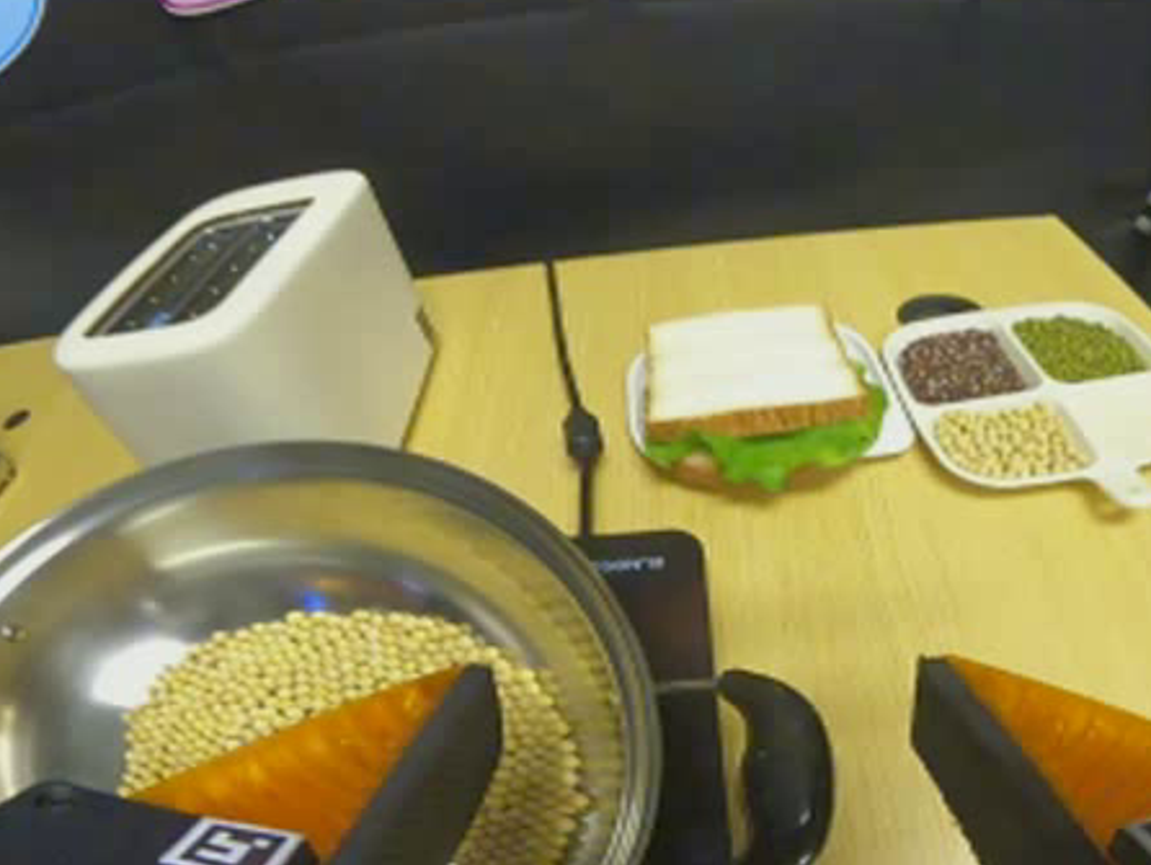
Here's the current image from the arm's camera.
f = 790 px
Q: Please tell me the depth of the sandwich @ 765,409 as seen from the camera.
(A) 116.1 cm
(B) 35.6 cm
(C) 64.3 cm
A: (B)
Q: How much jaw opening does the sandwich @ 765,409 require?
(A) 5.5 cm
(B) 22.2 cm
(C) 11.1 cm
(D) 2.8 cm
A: (C)
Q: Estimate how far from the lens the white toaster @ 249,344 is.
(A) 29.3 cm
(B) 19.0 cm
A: (A)
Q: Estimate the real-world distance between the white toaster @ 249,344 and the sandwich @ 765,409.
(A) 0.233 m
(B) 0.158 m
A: (A)
